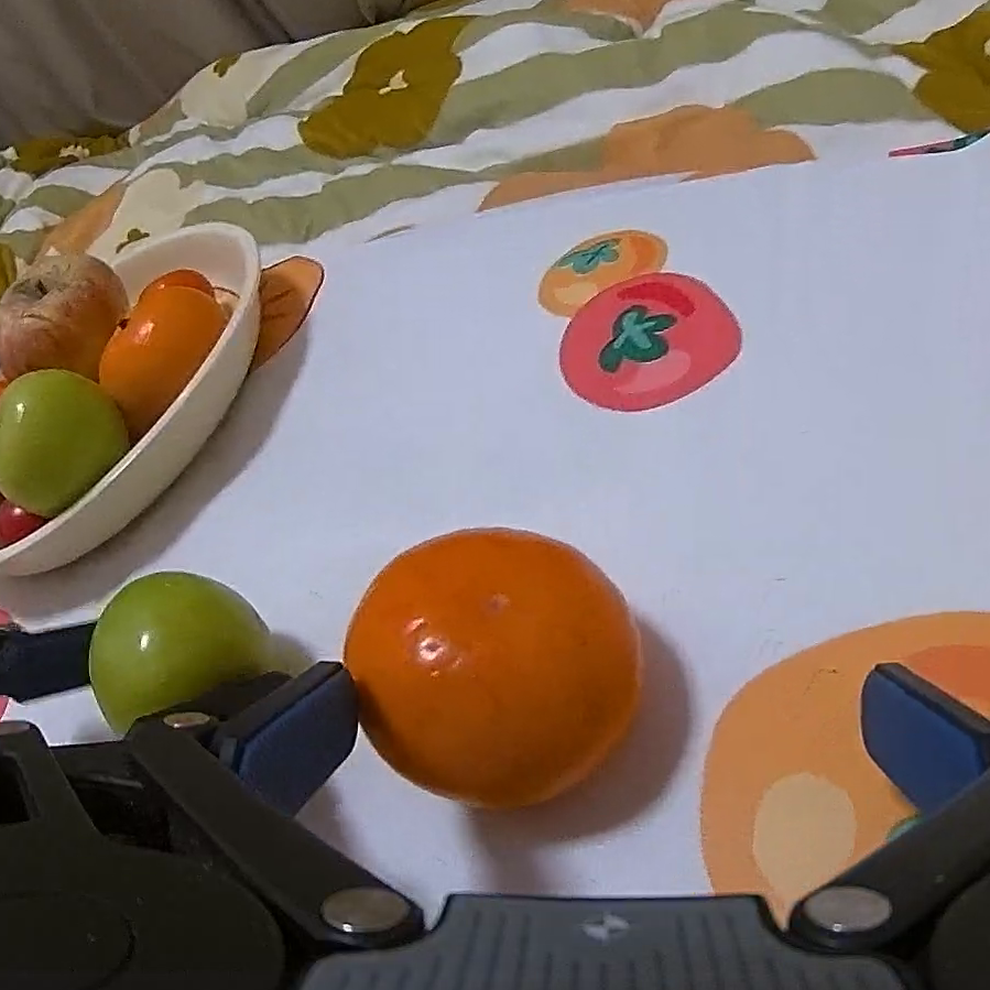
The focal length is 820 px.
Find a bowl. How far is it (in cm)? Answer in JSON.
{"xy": [213, 249], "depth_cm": 34.0}
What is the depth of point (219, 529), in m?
0.257
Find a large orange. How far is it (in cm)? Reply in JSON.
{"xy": [488, 652], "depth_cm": 14.3}
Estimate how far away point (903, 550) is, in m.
0.186
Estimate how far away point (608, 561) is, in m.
0.208
